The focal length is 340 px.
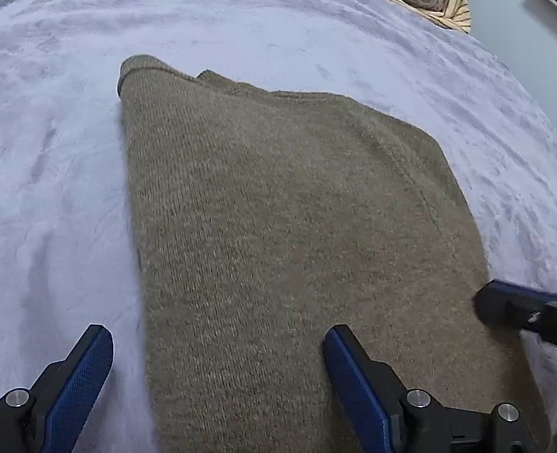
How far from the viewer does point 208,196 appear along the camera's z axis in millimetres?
129

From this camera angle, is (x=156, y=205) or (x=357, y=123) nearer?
(x=156, y=205)

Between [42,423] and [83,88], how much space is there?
0.861 ft

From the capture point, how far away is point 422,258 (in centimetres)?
16.8

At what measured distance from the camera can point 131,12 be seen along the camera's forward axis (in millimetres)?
315

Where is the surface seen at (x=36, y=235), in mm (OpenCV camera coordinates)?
(-129, 4, 149)

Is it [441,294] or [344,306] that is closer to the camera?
[344,306]

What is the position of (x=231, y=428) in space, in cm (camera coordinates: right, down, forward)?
(-1.2, 6.2, 9.0)

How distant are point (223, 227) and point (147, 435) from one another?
0.093m

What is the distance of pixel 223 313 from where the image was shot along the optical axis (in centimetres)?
10.8

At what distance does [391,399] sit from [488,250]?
226mm

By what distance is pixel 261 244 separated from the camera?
12.7 cm

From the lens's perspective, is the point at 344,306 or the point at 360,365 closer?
the point at 360,365

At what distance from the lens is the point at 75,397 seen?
0.070m

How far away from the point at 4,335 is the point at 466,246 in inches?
10.37

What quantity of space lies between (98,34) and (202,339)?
0.341 m

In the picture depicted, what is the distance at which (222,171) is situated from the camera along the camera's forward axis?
13.8cm

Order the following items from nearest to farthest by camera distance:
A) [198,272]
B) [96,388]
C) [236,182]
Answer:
[96,388] < [198,272] < [236,182]

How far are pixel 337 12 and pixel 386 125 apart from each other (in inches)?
12.24

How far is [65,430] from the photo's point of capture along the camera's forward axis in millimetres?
60

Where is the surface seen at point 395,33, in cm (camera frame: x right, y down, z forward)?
(20.0, -30.4, 46.0)

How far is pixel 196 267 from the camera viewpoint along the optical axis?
114mm

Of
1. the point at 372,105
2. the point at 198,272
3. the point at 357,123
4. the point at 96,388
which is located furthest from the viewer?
the point at 372,105
